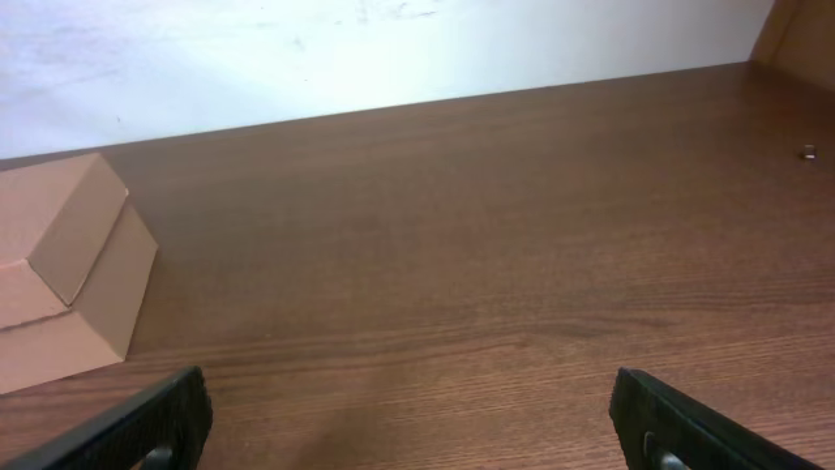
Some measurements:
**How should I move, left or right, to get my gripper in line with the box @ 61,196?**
left

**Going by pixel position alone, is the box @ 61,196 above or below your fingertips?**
above

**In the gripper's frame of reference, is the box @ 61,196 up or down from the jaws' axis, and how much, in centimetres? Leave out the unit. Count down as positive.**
2.4

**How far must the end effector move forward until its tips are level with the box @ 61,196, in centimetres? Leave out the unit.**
19.6

